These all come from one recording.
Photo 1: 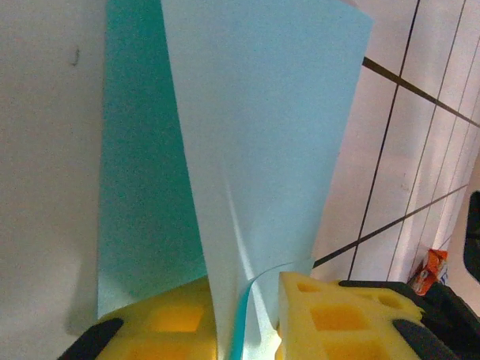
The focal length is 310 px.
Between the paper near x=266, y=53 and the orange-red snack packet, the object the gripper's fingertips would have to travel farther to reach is the orange-red snack packet.
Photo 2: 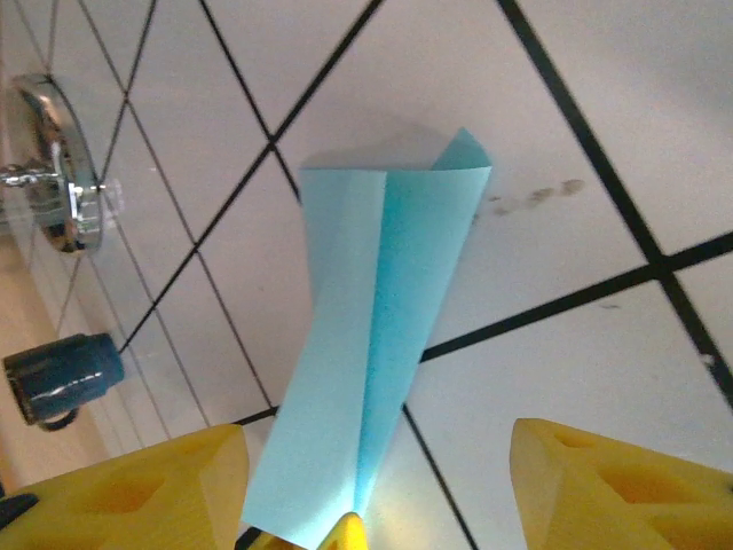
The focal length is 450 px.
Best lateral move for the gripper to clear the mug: right.
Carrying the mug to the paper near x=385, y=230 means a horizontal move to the right in the frame.
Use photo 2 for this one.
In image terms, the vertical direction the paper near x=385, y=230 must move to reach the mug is down.
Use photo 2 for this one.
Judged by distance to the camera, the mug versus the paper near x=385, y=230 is farther.
